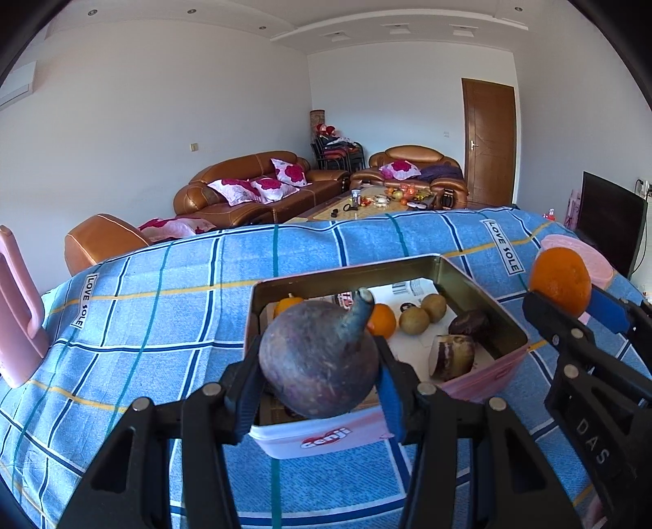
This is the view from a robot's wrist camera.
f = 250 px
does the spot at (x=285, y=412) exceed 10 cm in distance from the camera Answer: yes
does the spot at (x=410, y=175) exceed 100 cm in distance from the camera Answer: yes
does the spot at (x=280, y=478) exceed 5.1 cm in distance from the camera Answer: yes
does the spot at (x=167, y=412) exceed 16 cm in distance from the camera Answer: no
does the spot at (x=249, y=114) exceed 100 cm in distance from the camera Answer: yes
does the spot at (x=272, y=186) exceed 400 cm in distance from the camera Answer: no
